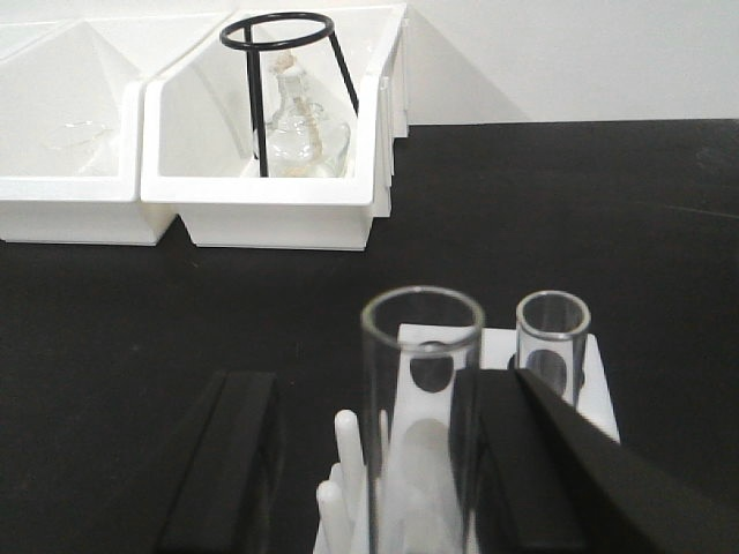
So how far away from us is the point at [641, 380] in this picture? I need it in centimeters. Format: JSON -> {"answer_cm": 29.8}
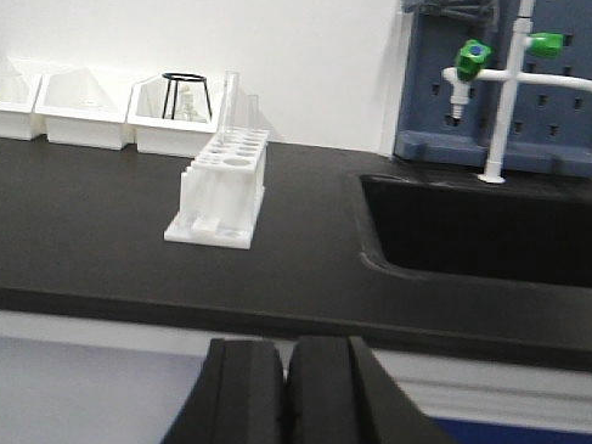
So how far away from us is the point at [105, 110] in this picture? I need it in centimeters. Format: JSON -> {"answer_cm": 122.8}
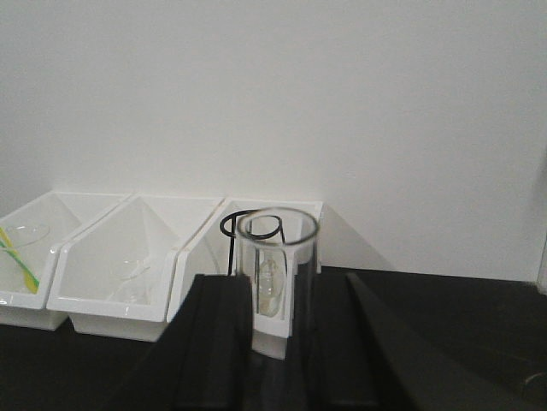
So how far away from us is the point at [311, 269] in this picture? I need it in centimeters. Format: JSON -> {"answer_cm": 10.8}
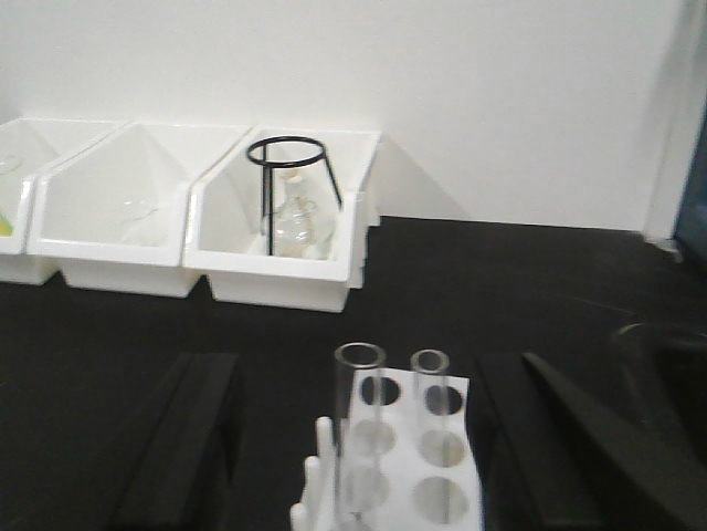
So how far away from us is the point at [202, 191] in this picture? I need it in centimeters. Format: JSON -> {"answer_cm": 51.3}
